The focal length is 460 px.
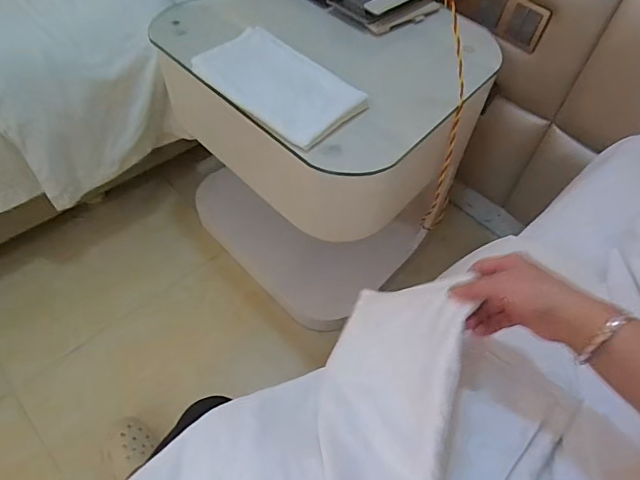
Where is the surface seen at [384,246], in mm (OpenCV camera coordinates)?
(163, 17, 1165)

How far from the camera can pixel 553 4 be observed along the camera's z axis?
3.007 ft

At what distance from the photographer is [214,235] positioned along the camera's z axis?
4.206 ft

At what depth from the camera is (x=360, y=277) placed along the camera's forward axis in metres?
1.150

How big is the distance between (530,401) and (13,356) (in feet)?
3.529

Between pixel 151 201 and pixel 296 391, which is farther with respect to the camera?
pixel 151 201

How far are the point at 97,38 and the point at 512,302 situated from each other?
100.4 centimetres

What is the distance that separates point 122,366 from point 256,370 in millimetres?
303

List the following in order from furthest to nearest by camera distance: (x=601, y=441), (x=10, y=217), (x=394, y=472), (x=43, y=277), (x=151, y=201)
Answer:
(x=151, y=201)
(x=43, y=277)
(x=10, y=217)
(x=601, y=441)
(x=394, y=472)

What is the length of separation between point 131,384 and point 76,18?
80.2 centimetres

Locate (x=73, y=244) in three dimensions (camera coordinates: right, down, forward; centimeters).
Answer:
(-69.2, 1.2, 130.3)

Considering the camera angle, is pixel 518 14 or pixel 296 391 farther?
pixel 518 14

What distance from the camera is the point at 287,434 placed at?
476 mm

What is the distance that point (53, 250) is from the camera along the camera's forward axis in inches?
50.45

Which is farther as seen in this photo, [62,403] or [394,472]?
[62,403]

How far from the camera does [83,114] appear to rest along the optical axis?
1000 millimetres

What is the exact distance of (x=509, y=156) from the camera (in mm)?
1161

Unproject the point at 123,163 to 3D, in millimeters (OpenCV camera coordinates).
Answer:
(-482, -187, 1138)

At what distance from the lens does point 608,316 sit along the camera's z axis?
1.297 ft

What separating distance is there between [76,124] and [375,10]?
670 millimetres

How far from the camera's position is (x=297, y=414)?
19.74 inches

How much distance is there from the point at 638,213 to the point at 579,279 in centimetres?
15.0

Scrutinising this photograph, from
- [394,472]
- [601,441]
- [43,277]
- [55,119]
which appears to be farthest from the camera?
[43,277]
